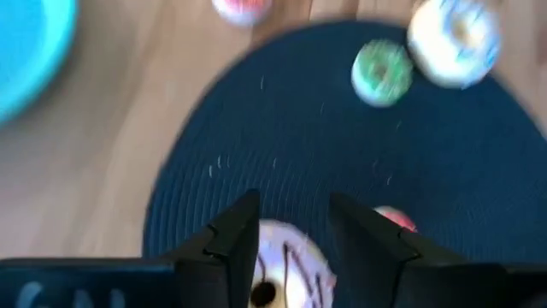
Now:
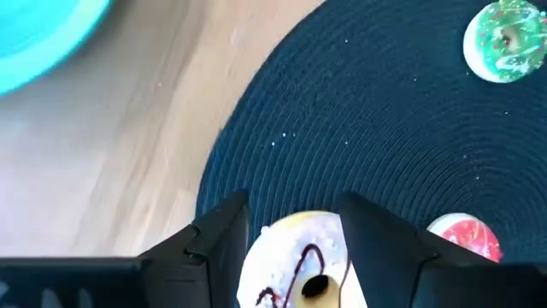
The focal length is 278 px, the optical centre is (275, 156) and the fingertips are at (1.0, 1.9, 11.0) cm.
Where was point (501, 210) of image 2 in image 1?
[415, 202]
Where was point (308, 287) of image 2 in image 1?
[255, 296]
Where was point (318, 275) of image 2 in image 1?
[261, 283]
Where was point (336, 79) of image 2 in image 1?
[259, 112]
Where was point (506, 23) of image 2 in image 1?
[379, 59]
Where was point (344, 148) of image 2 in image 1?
[273, 169]
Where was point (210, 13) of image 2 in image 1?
[147, 69]
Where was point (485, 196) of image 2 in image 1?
[399, 192]
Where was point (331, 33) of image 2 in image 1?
[252, 78]
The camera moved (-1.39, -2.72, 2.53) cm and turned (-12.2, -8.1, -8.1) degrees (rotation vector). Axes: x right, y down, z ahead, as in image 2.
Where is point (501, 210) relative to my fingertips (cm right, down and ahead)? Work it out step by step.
Match in image 1: (415, 202)
Lens distortion: small
With the camera's turn undone = (415, 202) rotated by (12.2, 8.1, 8.1) degrees = (460, 167)
Shift in y = 167 - 210 = -43 px
Pixels from centre = 167 - 156 = 11 px
Depth = (focal length * move down - pixels from centre * move ahead) / shift = (278 * (-2.72) - 11 * 2.53) / (-43) = (-756.16 - 27.83) / (-43) = -783.99 / (-43) = 18.2 cm
Right of the camera ~ 15.0 cm
Down from the camera ~ 3.6 cm
Offset = (right, down, depth) - fingertips = (15.0, 3.6, 18.2) - (1.0, 1.9, 11.0) = (14.0, 1.7, 7.2) cm
Between the fingers? no
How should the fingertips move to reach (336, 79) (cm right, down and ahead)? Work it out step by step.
Match in image 1: (259, 112)
Lens distortion: small
With the camera's turn undone = (259, 112) rotated by (12.2, 8.1, 8.1) degrees = (310, 49)
Shift in y = 49 - 79 = -30 px
Pixels from centre = 49 - 156 = -107 px
Depth = (focal length * move down - pixels from centre * move ahead) / shift = (278 * (-2.72) - (-107) * 2.53) / (-30) = (-756.16 - (-270.71)) / (-30) = -485.45 / (-30) = 16.2 cm
Right of the camera = (x - centre x) * depth / focal length = (336 - 275) * 16.2 / 278 = 3.6 cm
Down from the camera = (y - centre y) * depth / focal length = (79 - 156) * 16.2 / 278 = -4.5 cm
Offset = (right, down, depth) - fingertips = (3.6, -4.5, 16.2) - (1.0, 1.9, 11.0) = (2.6, -6.4, 5.2) cm
Between the fingers? no
